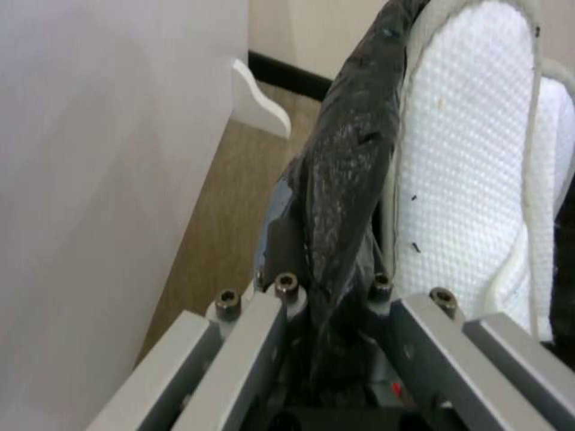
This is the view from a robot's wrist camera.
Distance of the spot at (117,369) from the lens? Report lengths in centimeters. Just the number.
36
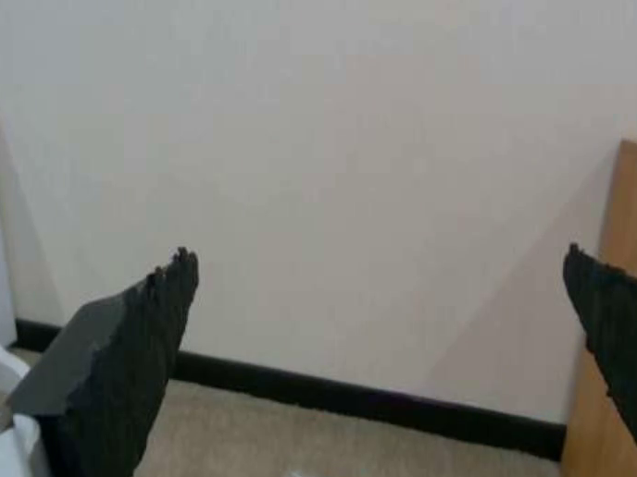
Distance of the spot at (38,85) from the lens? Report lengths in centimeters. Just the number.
84
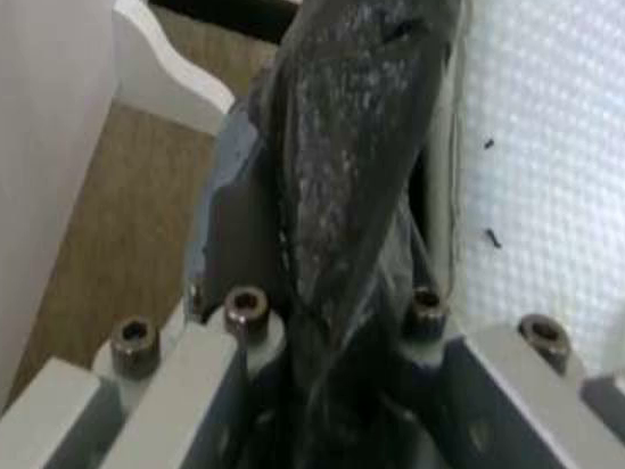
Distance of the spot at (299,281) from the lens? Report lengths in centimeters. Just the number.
10
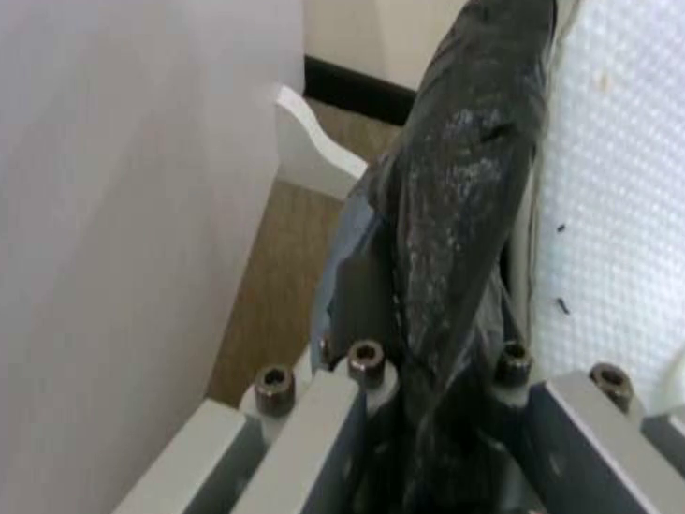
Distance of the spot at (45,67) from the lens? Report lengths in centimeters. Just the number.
18
